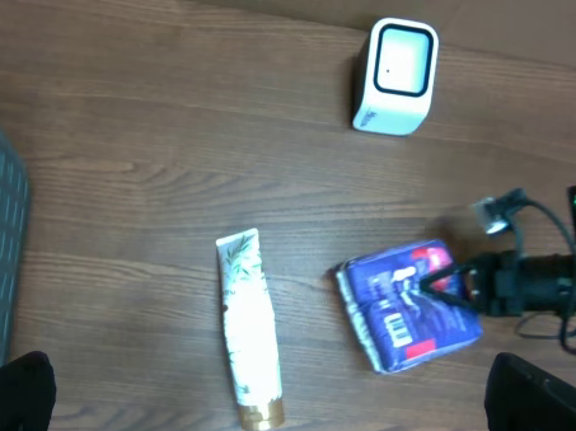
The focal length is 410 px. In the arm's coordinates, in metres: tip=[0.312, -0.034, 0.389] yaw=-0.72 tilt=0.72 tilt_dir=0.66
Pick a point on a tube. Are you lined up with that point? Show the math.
Tube: at (249, 323)
Spot straight below the gripper: (205, 343)
Error right in the image ≈ 0.045 m
Error up in the image ≈ 0.022 m
Image right, in the arm's axes = (cos(yaw), sin(yaw)) = (cos(-0.72), sin(-0.72)) = (0.752, -0.659)
Image up, in the arm's axes = (-sin(yaw), cos(yaw)) = (0.659, 0.752)
Move = error right × image right + error up × image up = 0.045 × (0.752, -0.659) + 0.022 × (0.659, 0.752) = (0.048, -0.013) m
Goal = tip + move = (0.312, -0.034) + (0.048, -0.013) = (0.360, -0.047) m
Length of the move = √(0.048² + (-0.013)²) = 0.050 m
Lined up (within 0.02 m)? 0.050 ≥ 0.02, so no
